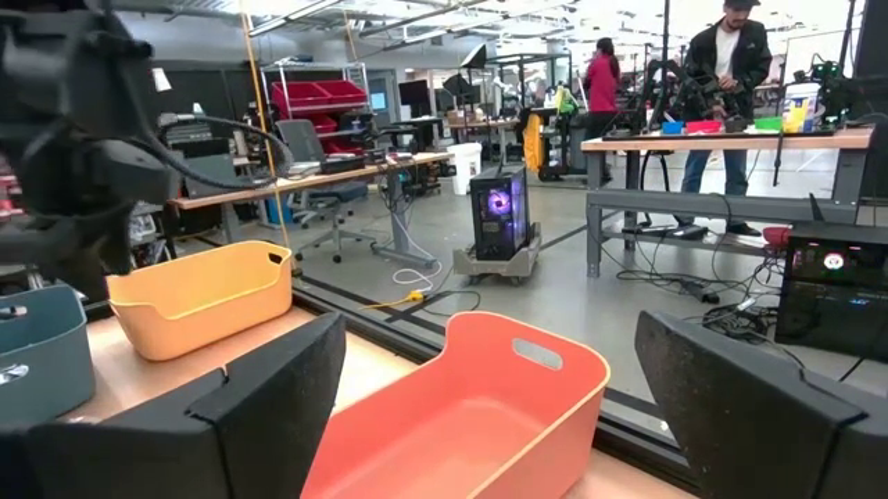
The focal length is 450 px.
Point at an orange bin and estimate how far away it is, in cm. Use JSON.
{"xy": [476, 430], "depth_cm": 34.9}
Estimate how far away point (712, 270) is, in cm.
245.6
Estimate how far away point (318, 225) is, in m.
3.651
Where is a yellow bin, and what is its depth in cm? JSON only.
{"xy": [208, 309], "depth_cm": 51.6}
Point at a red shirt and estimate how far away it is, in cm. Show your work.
Pixel: (602, 82)
Endpoints: (602, 56), (602, 111)
Size in pixels = 111 - 56 = 55 px
Physical size ~ 49.7 cm
Distance from the camera = focal length * physical size / size in pixels = 450 * 49.7 / 55 = 406.6 cm
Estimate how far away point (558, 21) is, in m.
4.775
